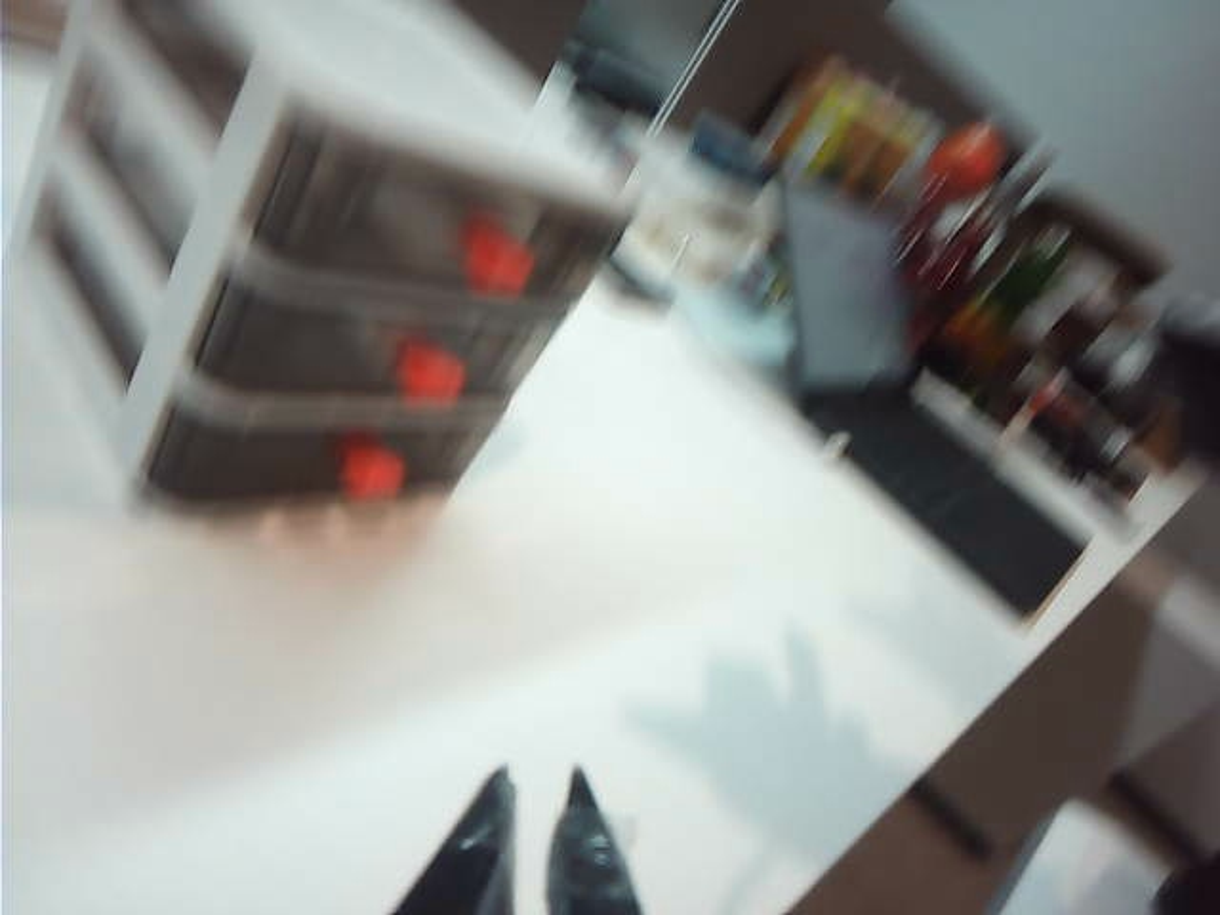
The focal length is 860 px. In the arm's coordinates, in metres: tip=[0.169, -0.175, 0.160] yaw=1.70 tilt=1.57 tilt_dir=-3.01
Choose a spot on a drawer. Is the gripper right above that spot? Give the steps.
Drawer: pixel (326, 286)
Going straight down, the gripper lands: below the image
Gap right in the image ≈ -0.070 m
Gap up in the image ≈ 0.175 m
Image right, in the arm's axes = (cos(yaw), sin(yaw)) = (cos(1.70), sin(1.70)) = (-0.129, 0.992)
Image up, in the arm's axes = (-sin(yaw), cos(yaw)) = (-0.992, -0.129)
Move = gap right × image right + gap up × image up = -0.070 × (-0.129, 0.992) + 0.175 × (-0.992, -0.129) = (-0.165, -0.092) m
New position = tip + move = (0.169, -0.175) + (-0.165, -0.092) = (0.004, -0.267) m
Distance to move = √((-0.165)² + (-0.092)²) = 0.189 m
Lined up (within 0.02 m)? 0.189 ≥ 0.02, so no
